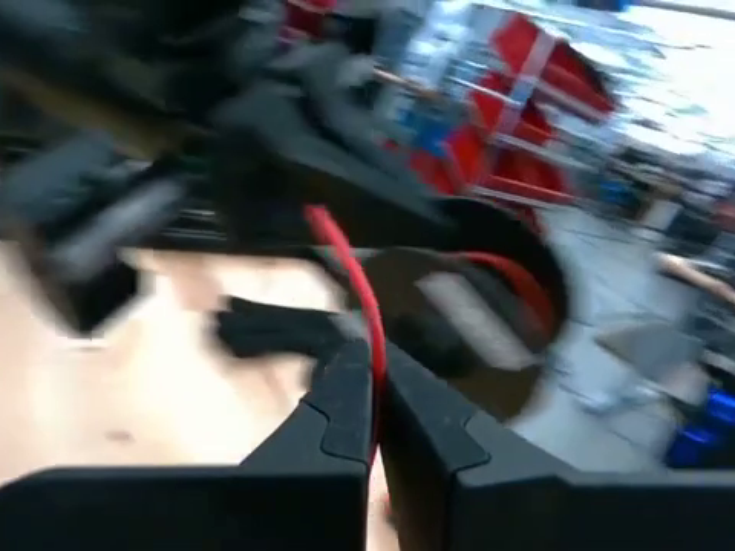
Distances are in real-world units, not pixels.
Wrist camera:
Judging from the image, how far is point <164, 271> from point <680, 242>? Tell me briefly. Roughly 482.6 cm in a straight line.
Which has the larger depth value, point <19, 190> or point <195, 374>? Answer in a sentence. It would be point <195, 374>.
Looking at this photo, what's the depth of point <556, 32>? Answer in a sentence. Point <556, 32> sits about 286.5 cm away.
